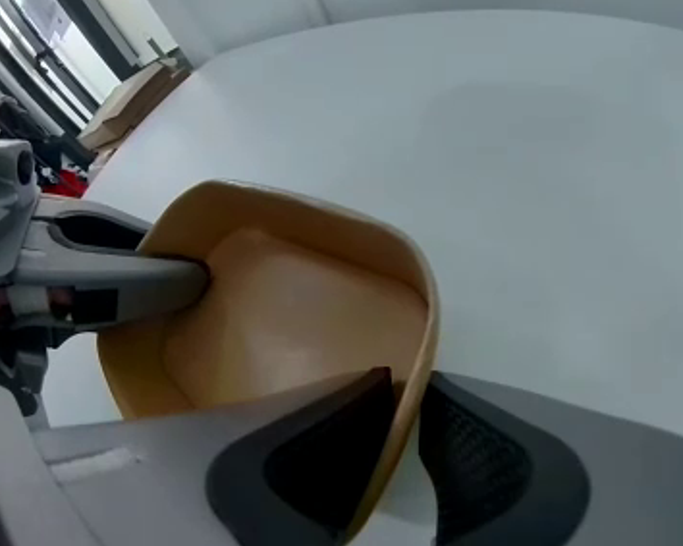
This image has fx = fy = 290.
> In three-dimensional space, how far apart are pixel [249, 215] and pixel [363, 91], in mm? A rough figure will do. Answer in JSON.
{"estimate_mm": 166}
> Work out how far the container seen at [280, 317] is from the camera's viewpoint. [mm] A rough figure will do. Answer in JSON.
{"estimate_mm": 159}
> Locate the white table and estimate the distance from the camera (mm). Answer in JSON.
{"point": [666, 191], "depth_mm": 95}
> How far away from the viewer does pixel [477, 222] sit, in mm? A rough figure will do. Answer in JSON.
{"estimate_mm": 146}
